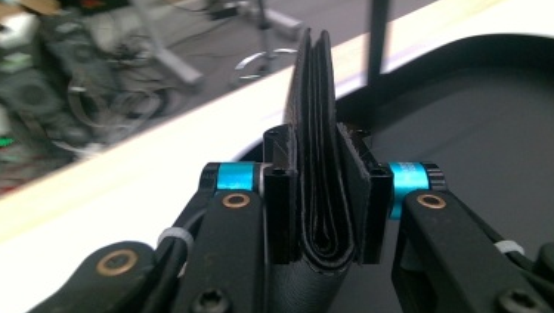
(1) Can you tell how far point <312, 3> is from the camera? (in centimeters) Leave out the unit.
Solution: 188
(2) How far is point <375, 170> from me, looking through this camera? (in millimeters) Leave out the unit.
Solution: 82
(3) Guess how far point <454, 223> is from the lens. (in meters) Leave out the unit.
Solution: 0.07
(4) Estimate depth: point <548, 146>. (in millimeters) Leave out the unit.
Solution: 198
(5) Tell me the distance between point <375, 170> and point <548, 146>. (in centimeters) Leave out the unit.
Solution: 19
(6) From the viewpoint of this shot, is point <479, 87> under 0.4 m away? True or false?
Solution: True
